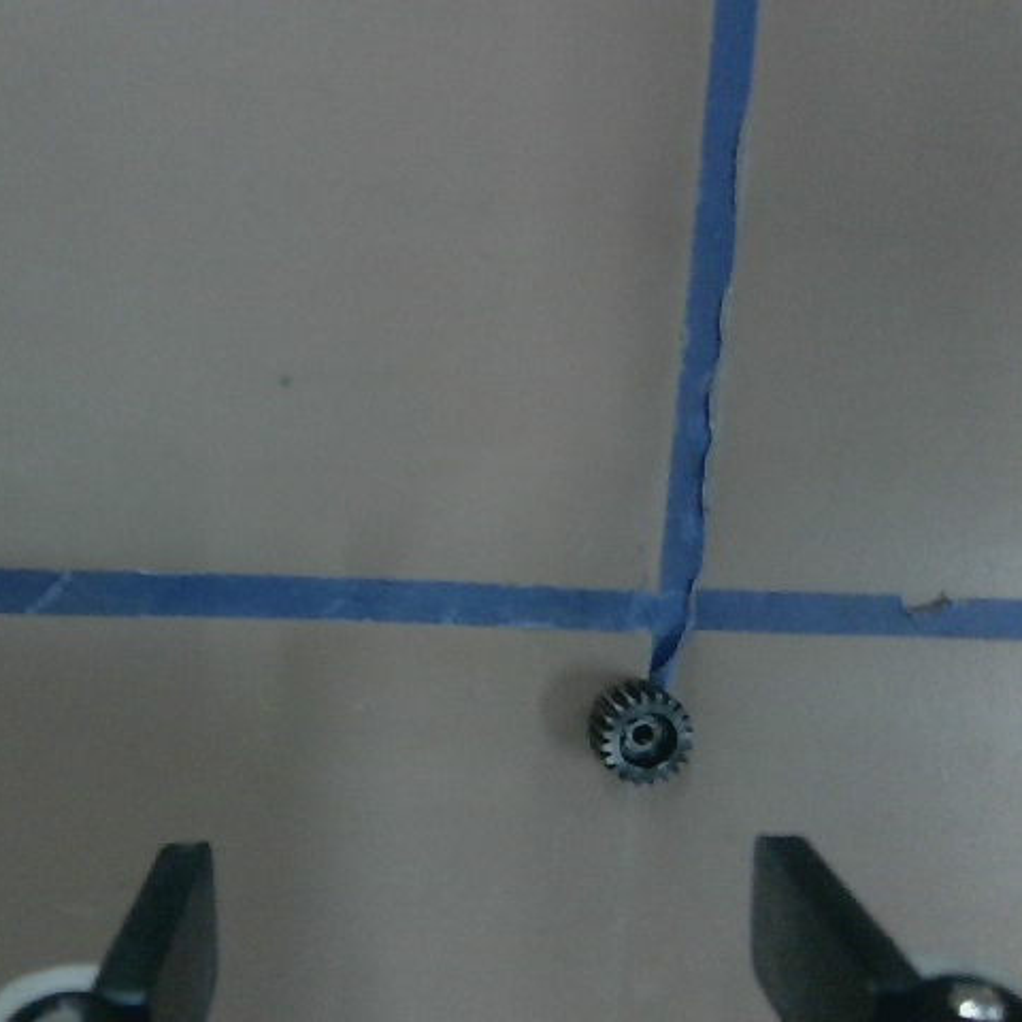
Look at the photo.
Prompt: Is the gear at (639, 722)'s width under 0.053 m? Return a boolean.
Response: true

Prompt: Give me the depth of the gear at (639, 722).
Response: Approximately 22.1 cm.

